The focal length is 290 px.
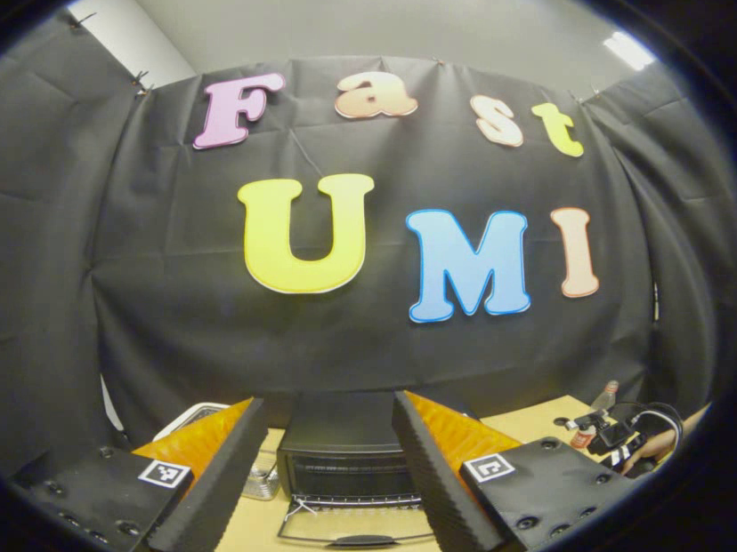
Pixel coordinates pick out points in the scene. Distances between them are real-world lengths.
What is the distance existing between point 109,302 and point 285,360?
550 millimetres

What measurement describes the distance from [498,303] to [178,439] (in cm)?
75.4

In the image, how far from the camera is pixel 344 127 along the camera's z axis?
696 millimetres

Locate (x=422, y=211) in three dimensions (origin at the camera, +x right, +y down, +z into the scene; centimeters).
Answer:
(14.0, -18.4, 69.5)

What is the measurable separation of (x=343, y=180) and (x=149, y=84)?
3.509 feet

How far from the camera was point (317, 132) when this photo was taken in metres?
0.689

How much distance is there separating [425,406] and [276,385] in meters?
0.644

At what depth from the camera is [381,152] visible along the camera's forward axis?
700 millimetres

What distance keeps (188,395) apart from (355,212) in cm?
74.8

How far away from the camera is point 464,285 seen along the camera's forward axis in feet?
2.289

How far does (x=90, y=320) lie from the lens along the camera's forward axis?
1.616ft

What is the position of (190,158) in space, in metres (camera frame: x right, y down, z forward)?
(-0.496, -0.391, 0.636)

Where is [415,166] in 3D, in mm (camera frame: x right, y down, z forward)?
(133, -327, 701)

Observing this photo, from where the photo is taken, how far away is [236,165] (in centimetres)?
65.8

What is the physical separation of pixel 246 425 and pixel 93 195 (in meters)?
0.905

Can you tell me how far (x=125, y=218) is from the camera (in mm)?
580

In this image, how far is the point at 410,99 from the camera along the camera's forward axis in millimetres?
720

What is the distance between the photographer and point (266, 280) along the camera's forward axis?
0.647m
